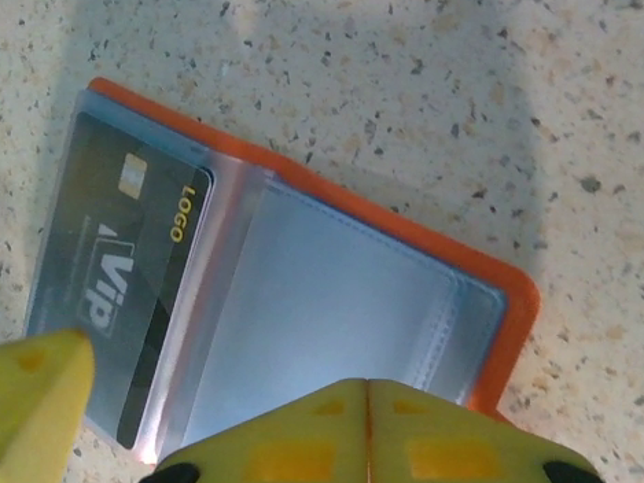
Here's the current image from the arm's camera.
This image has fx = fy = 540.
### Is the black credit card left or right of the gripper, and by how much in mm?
65 millimeters to the left

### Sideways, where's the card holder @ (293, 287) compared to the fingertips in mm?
18 millimeters to the left

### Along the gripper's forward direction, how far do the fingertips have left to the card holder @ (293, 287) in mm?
40 millimeters

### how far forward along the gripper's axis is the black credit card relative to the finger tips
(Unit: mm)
65 millimeters

